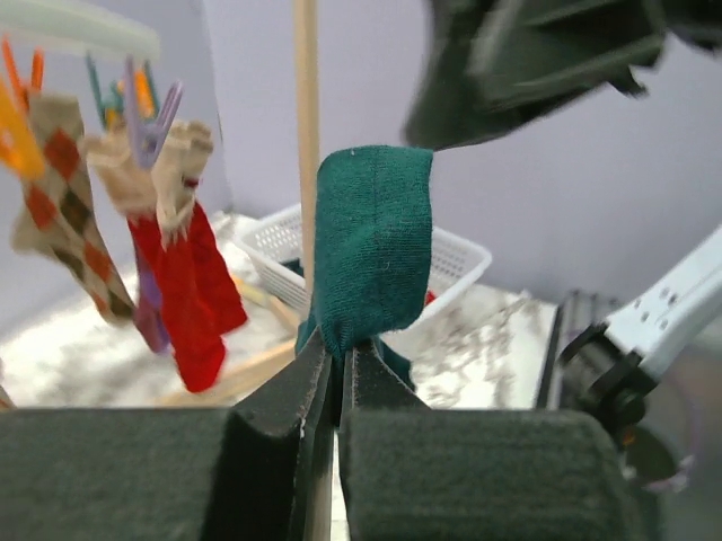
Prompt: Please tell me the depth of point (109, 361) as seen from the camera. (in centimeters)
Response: 61.5 cm.

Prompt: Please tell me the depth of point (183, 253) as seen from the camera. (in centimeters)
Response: 37.1 cm.

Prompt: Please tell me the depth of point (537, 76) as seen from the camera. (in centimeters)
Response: 15.3 cm.

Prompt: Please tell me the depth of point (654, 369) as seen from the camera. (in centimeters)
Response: 43.3 cm.

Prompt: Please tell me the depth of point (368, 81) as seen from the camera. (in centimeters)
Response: 74.7 cm.

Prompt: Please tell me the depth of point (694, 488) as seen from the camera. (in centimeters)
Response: 48.6 cm.

